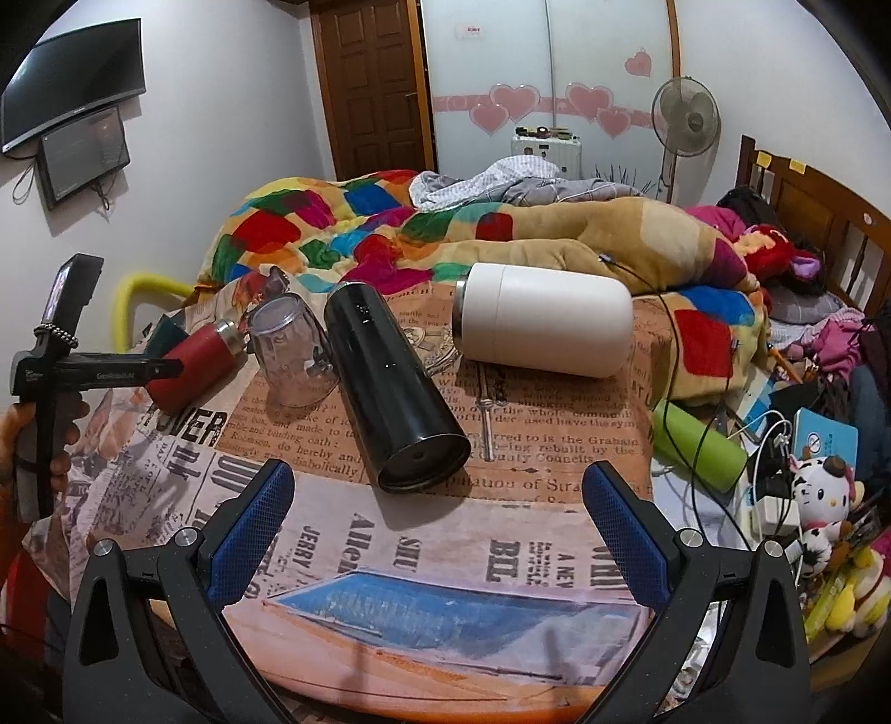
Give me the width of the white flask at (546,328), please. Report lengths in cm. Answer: 7.9
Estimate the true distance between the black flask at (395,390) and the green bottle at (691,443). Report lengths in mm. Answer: 379
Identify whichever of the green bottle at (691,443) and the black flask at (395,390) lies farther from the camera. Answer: green bottle
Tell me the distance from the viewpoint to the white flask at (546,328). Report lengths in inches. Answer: 9.4
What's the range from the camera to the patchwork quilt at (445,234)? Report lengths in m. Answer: 0.706
